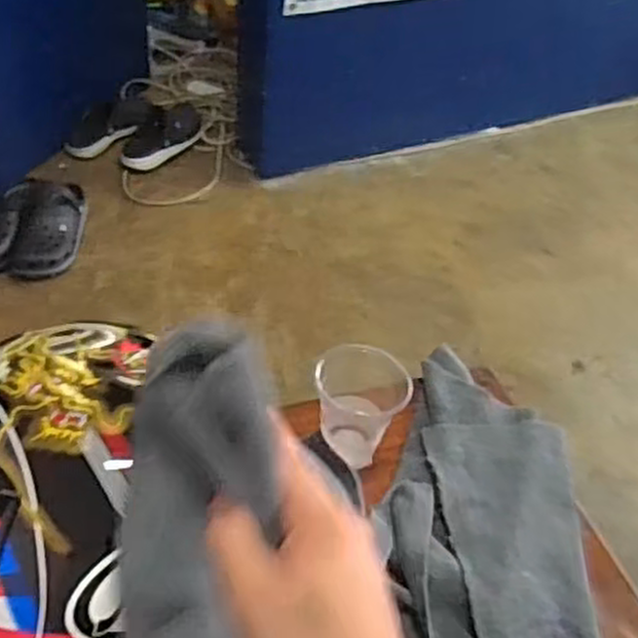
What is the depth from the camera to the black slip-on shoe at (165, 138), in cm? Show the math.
Edges: (120, 163), (199, 111)
True span across the line of sight ≈ 23.5 cm
Span in pixels = √((199 − 120)² + (163 − 111)²) = 95 px
Focal length ≈ 770 px
Depth = focal length × true span ÷ span in pixels = 770 × 23.5 ÷ 95 = 190.5 cm
